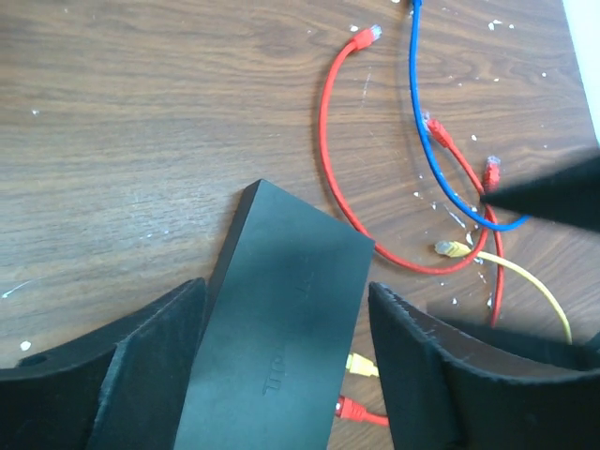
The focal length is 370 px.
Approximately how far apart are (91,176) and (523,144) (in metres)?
0.485

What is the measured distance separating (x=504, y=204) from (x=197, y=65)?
21.1 cm

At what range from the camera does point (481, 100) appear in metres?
0.427

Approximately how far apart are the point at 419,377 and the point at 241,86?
0.228 metres

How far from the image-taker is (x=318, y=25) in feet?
0.996

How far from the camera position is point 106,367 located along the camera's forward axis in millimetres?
74

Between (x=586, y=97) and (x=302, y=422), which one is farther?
(x=586, y=97)

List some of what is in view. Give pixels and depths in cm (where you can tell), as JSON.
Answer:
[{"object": "switch", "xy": [281, 318], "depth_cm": 21.9}, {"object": "red plug", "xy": [352, 409], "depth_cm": 24.6}, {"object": "yellow cable", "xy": [543, 289]}, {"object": "blue cable", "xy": [417, 112]}, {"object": "loose yellow plug", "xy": [450, 248], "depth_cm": 33.4}, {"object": "red cable", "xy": [323, 141]}]

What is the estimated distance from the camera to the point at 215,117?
241 mm

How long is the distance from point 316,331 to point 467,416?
0.172 metres

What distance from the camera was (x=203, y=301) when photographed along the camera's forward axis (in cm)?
15.0

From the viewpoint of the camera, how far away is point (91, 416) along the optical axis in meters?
0.069

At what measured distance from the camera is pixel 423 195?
343 mm

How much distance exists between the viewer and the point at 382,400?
282mm

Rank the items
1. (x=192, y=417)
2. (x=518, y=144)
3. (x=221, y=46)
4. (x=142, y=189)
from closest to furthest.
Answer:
(x=192, y=417) < (x=142, y=189) < (x=221, y=46) < (x=518, y=144)

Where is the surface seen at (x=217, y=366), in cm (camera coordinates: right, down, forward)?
(-4.7, 7.4, 19.4)

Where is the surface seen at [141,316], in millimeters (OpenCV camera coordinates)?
(-46, 25, 101)

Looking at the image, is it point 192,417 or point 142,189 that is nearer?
point 192,417
